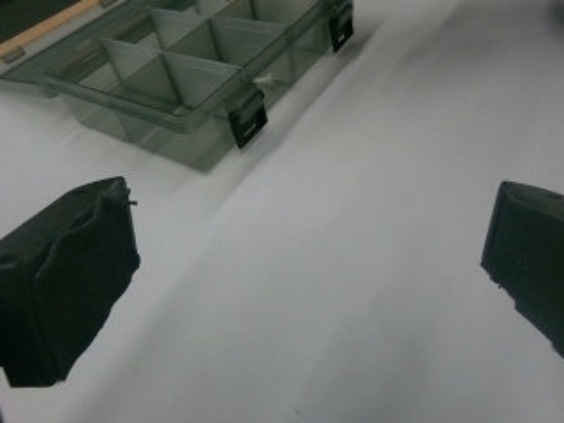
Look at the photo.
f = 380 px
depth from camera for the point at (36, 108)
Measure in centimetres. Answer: Approximately 30.1 centimetres.
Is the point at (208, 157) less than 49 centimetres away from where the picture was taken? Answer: Yes.
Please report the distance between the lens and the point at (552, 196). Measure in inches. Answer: Approximately 3.1 inches.
